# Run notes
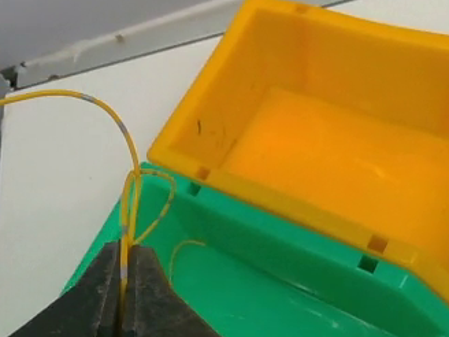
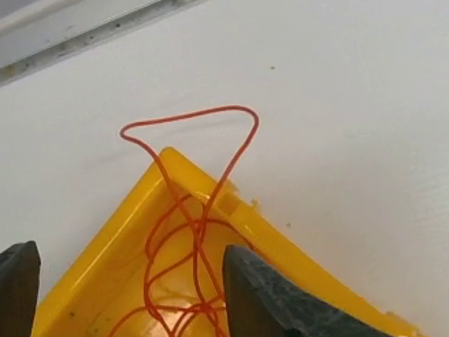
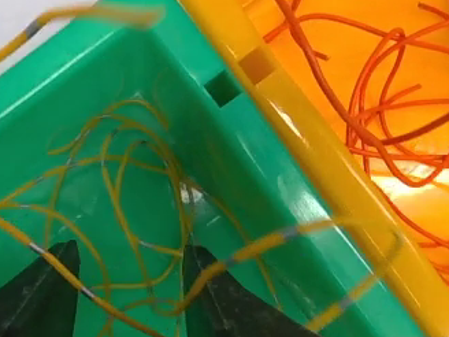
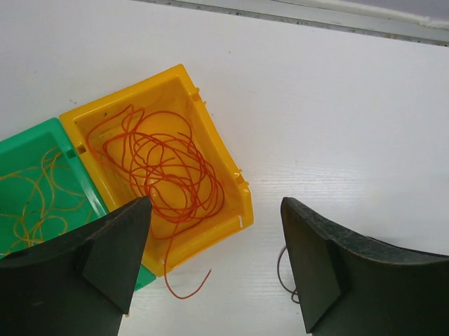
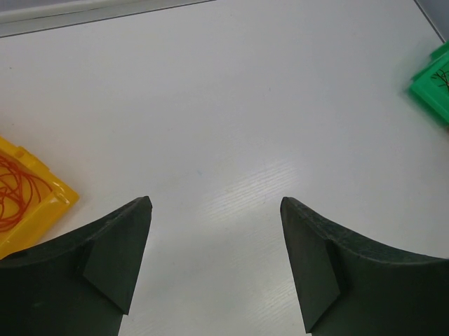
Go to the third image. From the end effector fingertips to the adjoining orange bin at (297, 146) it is 54 millimeters.
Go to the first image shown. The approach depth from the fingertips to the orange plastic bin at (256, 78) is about 192 millimeters.
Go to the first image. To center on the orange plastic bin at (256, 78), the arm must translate right.
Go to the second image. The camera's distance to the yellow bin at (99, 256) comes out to 226 millimeters.
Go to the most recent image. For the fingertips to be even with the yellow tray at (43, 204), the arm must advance 75 millimeters.
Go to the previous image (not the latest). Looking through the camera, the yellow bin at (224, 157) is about 259 millimeters away.
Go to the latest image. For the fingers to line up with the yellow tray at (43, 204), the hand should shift 190 millimeters left.
